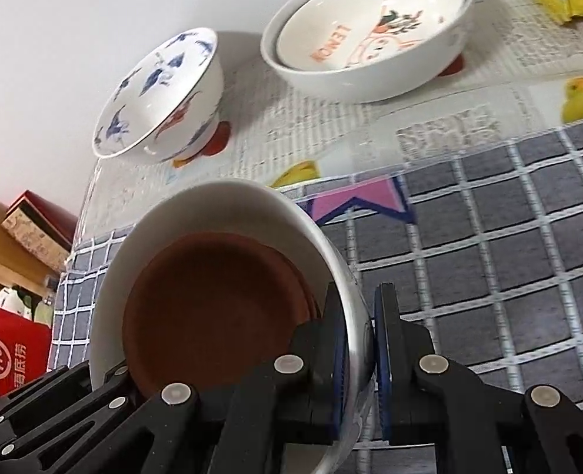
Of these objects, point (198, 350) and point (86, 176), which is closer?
point (198, 350)

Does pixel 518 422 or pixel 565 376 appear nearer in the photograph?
pixel 518 422

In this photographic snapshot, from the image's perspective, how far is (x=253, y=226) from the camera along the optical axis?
5.78 inches

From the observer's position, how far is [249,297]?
0.128 m

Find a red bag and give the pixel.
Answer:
(0, 359)

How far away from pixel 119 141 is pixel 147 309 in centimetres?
32.4

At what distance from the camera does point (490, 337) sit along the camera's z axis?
17.8cm

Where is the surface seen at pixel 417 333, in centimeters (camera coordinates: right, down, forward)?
(3.2, 2.6, 9.0)

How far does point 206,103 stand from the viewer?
32.6 cm

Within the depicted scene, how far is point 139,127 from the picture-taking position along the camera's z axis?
1.353ft

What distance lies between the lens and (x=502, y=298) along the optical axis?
183mm

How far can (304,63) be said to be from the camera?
0.315 m

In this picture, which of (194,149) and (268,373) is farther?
(194,149)

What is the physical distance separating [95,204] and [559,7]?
59.0 centimetres

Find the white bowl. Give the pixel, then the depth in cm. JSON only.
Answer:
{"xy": [212, 206], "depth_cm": 14.5}

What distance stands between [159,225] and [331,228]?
0.449 ft

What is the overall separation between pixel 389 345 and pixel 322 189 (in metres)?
0.196

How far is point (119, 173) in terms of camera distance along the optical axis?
1.500 ft

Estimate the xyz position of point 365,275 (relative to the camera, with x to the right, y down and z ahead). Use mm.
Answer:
(47, 25, 232)
